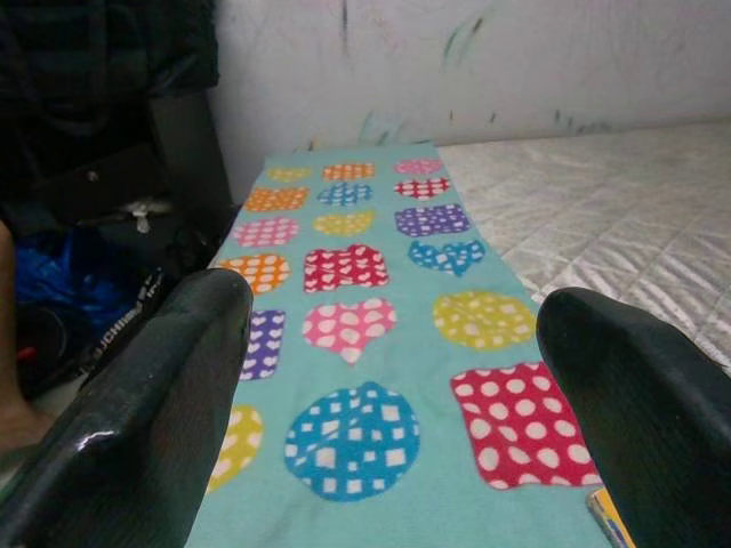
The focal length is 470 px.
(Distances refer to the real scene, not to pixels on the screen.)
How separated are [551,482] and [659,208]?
2.248 ft

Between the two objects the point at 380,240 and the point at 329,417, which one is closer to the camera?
the point at 329,417

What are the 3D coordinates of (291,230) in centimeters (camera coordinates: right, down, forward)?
(-15.1, -8.4, 89.3)

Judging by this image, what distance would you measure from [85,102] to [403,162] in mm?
728

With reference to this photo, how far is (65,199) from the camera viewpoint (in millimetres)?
1037

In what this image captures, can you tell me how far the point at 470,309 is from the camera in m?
0.622

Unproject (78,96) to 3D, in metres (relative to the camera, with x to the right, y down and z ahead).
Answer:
(-0.584, -0.355, 0.917)

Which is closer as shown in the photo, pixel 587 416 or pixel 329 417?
pixel 587 416

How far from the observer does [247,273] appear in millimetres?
751

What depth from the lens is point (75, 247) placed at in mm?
1151

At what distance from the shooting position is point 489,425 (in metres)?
0.443

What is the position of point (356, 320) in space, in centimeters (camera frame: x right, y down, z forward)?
(-1.7, 6.3, 61.9)

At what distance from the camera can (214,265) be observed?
0.780 m

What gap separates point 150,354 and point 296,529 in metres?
0.361

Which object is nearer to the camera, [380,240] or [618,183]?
[380,240]

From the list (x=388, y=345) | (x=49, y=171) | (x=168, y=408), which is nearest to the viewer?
(x=168, y=408)

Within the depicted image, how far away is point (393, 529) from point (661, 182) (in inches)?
37.30

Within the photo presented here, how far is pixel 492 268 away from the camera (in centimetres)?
71.5

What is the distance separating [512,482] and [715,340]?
329 millimetres

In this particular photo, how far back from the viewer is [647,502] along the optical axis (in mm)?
68

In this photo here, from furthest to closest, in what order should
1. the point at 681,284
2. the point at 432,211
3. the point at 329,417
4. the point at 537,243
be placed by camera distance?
1. the point at 432,211
2. the point at 537,243
3. the point at 681,284
4. the point at 329,417

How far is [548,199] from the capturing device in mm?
944

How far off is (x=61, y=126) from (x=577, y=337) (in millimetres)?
1136
